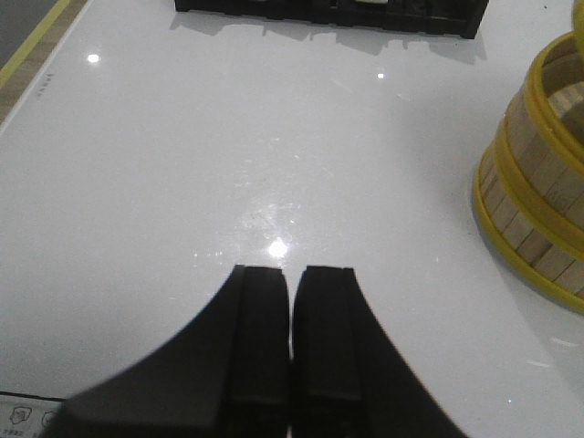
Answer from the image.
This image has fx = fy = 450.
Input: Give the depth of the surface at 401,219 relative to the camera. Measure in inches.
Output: 16.4 in.
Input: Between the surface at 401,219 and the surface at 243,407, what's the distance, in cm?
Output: 36.3 cm.
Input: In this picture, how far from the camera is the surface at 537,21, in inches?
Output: 24.9 in.
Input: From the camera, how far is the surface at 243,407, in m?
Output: 0.071 m.
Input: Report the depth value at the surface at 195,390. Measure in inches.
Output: 2.6 in.
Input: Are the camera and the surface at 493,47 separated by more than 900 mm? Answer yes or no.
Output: No.
